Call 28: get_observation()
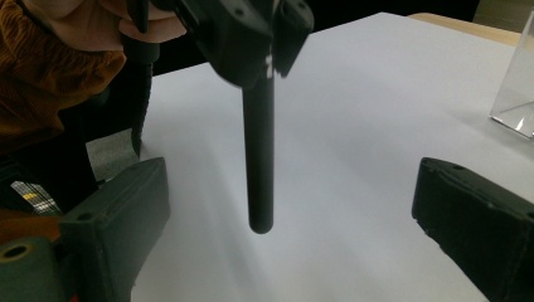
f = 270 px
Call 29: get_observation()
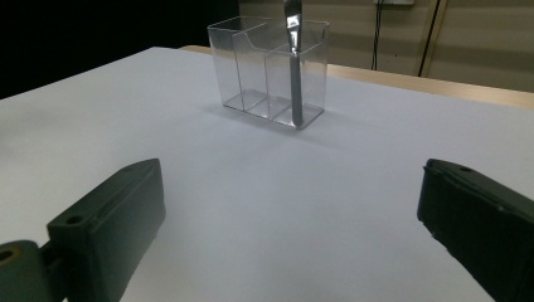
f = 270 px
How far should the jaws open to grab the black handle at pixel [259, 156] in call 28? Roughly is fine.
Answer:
1cm
